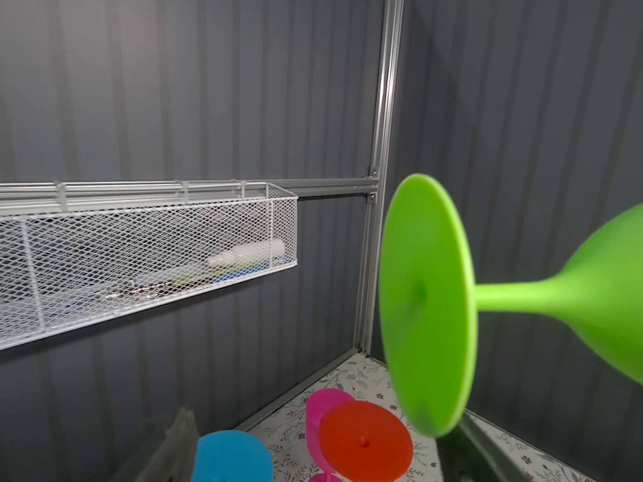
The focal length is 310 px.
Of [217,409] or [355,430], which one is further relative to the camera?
[217,409]

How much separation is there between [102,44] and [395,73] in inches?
24.61

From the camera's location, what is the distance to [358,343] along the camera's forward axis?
96.0 cm

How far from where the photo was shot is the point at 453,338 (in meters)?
0.074

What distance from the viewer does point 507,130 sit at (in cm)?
63.7

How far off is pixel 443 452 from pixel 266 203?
0.384m

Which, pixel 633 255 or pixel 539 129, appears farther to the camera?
pixel 539 129

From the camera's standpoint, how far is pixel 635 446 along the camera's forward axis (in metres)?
0.574

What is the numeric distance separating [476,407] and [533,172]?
0.525 metres

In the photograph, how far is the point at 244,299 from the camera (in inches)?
23.99

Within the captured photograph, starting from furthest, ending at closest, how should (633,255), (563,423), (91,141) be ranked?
(563,423) > (91,141) > (633,255)

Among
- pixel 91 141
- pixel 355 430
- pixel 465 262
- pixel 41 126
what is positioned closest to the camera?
pixel 465 262

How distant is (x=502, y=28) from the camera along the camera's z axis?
0.620m

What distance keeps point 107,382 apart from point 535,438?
84.2 centimetres

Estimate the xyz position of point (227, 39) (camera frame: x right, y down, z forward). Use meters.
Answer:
(-0.145, -0.290, 0.481)

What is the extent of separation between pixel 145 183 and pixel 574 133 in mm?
718

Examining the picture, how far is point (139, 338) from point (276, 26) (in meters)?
0.530

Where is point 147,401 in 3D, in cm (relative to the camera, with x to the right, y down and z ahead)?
(-28.5, 24.5, 50.3)

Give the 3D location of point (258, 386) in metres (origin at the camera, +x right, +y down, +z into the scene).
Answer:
(-0.140, 0.302, 0.689)

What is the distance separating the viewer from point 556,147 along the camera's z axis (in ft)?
1.934

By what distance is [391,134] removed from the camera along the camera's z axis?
2.667 ft

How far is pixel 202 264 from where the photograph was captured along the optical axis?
0.435 meters

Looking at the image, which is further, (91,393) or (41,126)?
(91,393)
